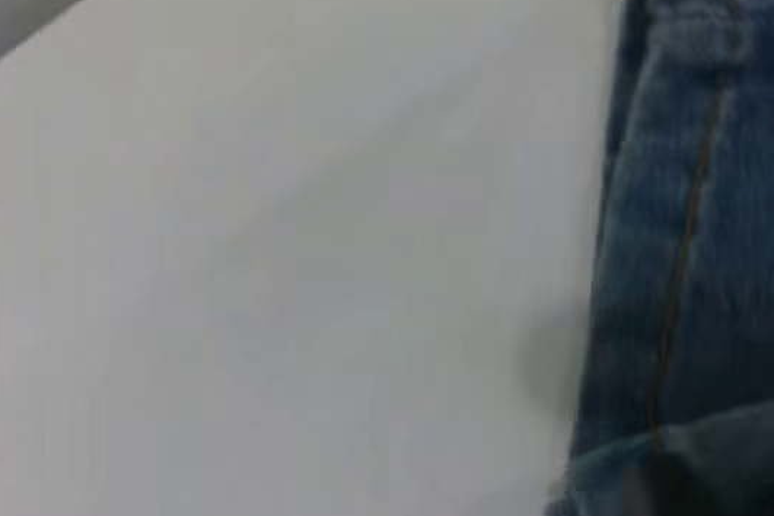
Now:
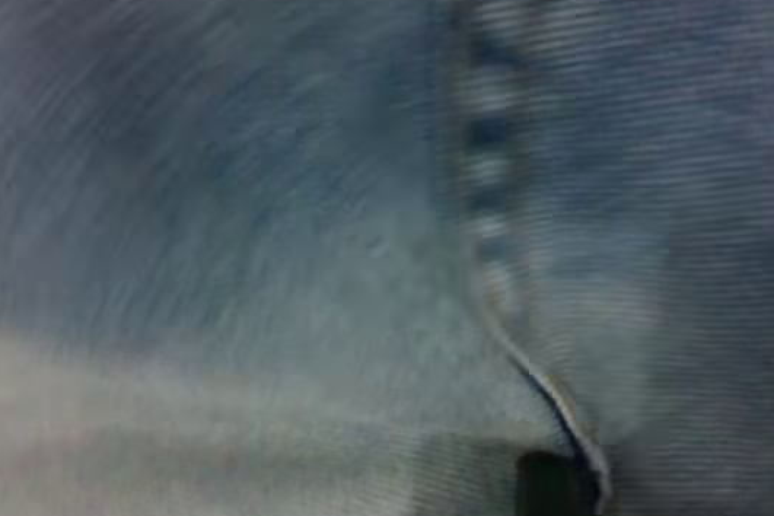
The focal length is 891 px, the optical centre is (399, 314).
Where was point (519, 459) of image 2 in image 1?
moved
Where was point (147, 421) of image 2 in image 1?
out of view
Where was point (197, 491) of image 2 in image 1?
out of view
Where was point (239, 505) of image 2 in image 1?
out of view
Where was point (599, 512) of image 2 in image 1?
moved
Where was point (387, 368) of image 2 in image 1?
out of view
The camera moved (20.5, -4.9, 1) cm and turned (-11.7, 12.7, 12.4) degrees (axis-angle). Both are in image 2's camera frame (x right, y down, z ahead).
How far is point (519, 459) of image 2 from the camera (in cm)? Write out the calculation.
In image 1: it moved, so can't triangulate
Depth ≈ 12.4 cm
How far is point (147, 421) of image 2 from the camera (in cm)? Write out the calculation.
In image 1: out of view, so can't triangulate
Depth ≈ 13.1 cm
